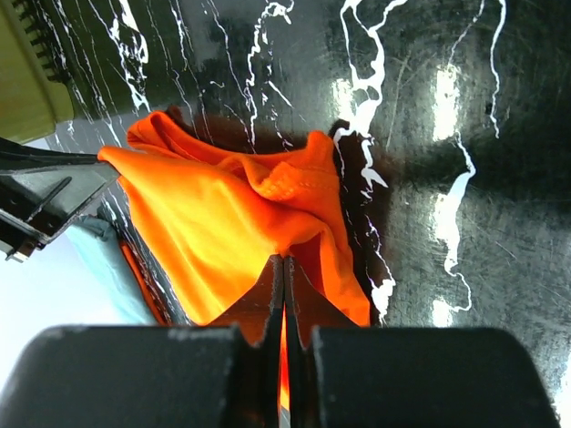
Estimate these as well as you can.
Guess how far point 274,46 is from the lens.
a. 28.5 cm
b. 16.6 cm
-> b
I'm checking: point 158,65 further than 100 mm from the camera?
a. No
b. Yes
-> b
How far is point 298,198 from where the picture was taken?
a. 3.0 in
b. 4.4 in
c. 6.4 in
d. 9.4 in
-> c
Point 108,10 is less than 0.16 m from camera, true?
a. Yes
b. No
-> b
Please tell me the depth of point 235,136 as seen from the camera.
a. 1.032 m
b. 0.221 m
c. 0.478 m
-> b
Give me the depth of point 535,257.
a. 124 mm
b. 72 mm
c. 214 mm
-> a
